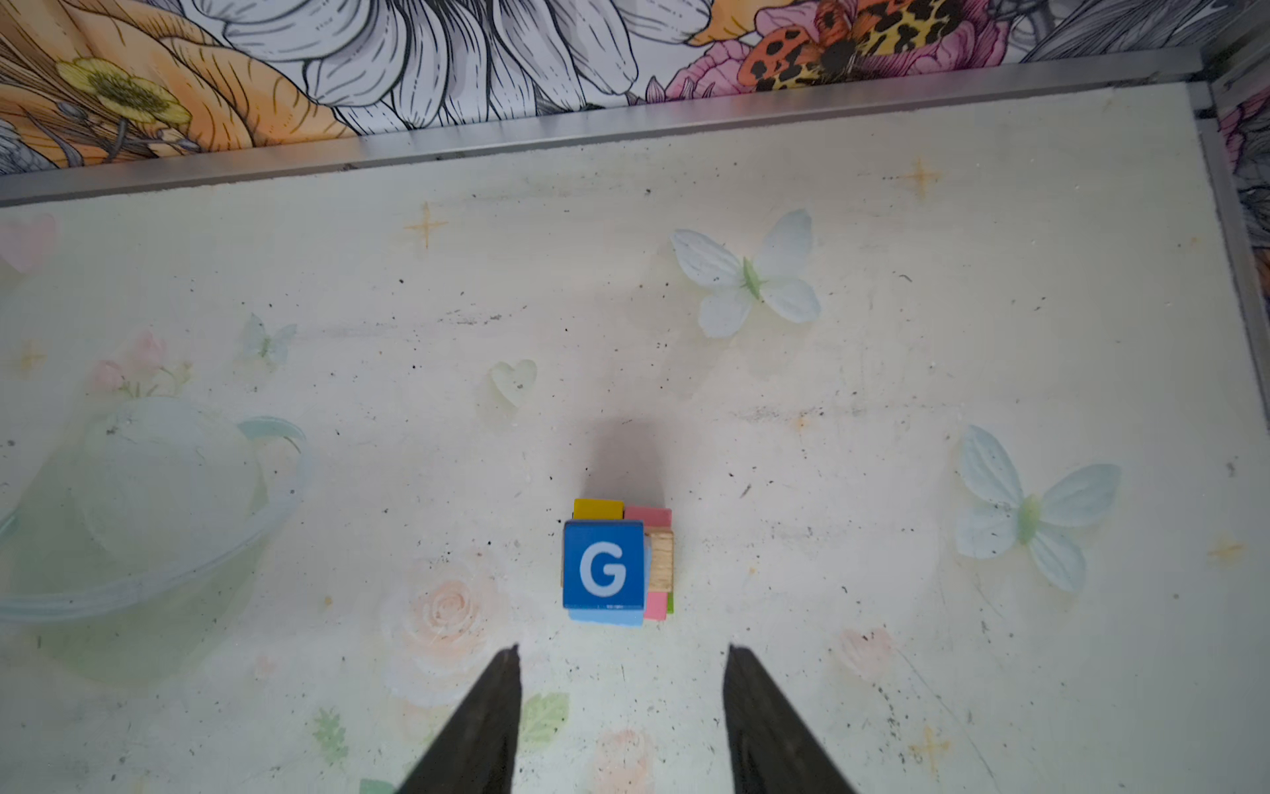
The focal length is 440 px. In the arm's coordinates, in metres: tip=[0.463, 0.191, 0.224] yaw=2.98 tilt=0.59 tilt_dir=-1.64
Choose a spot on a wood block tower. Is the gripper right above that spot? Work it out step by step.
Wood block tower: pixel (616, 564)
Going straight down, the gripper lands at: (629, 592)
Offset right in the picture ≈ -0.005 m
Offset up in the picture ≈ 0.009 m
Picture right, in the arm's axes = (cos(yaw), sin(yaw)) = (cos(2.98), sin(2.98)) = (-0.987, 0.161)
Picture up, in the arm's axes = (-sin(yaw), cos(yaw)) = (-0.161, -0.987)
Move = offset right · picture right + offset up · picture up = -0.005 · (-0.987, 0.161) + 0.009 · (-0.161, -0.987) = (0.003, -0.010) m
Goal = tip + move = (0.463, 0.191) + (0.003, -0.010) = (0.466, 0.181) m
Length of the move = √(0.003² + (-0.010)²) = 0.010 m
Lined up (within 0.02 m)? 0.010 < 0.02, so yes
